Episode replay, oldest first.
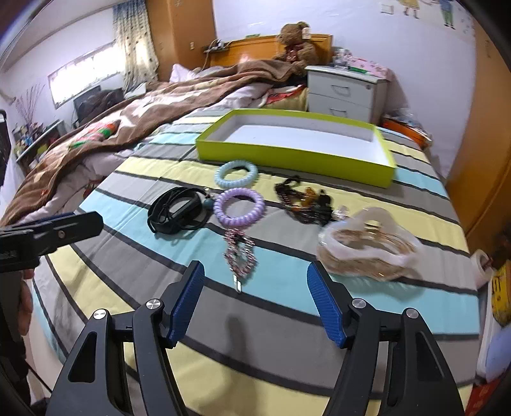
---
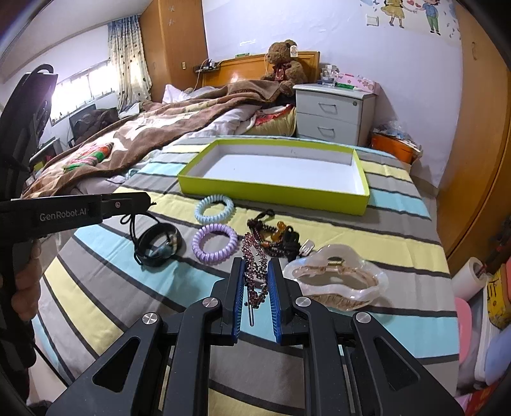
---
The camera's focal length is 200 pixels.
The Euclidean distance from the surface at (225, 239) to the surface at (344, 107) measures 95.4 centimeters.
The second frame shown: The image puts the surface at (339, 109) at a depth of 84.0 centimeters.
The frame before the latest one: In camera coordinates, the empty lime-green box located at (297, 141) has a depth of 30.0 centimeters.
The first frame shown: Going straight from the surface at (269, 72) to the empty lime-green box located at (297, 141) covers 97.7 centimeters.
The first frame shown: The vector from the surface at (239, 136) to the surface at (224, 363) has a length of 32.8 centimeters.
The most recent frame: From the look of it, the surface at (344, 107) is 81.1 centimeters from the camera.
